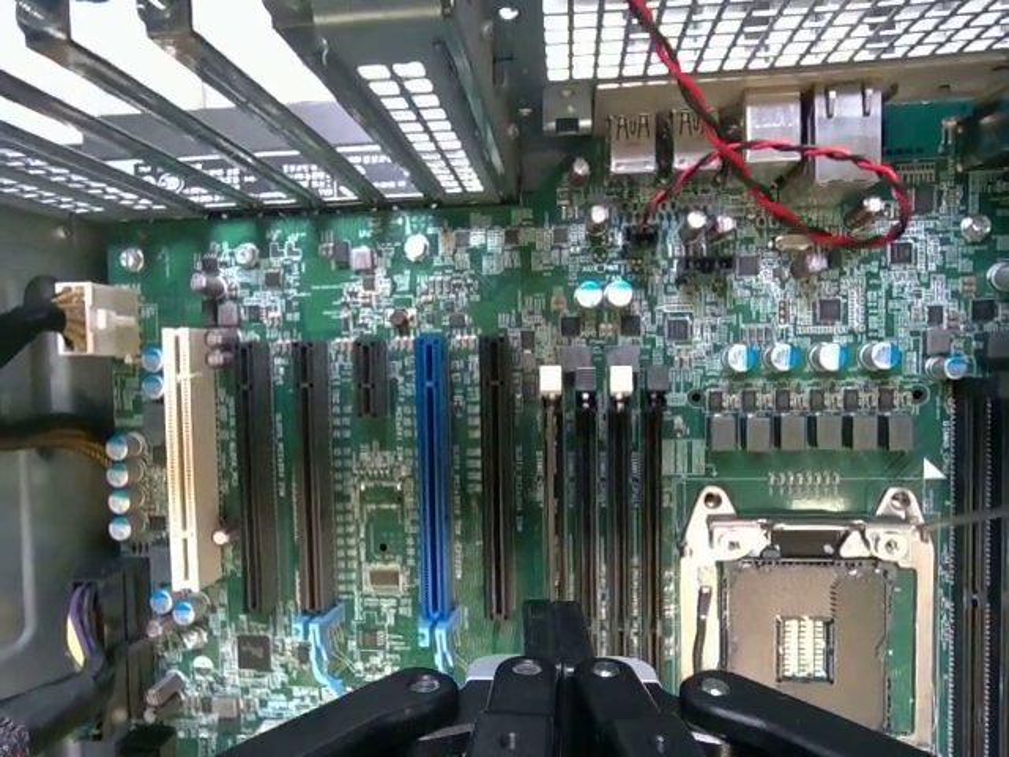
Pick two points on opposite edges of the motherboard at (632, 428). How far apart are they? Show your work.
Actual size: about 28.0 cm
Edge pixels: (119, 429), (983, 428)
Size in pixels = sqrt((983 - 119)^2 + (429 - 428)^2) = 864 px
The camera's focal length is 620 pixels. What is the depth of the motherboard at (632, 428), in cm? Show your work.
Distance = focal length * actual size / size in pixels = 620 * 28.0 / 864 = 20.1 cm
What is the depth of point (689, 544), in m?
0.20
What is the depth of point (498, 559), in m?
0.20
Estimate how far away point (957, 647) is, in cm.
18.9
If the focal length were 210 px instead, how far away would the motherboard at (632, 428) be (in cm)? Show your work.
Distance = focal length * actual size / size in pixels = 210 * 28.0 / 864 = 6.8 cm
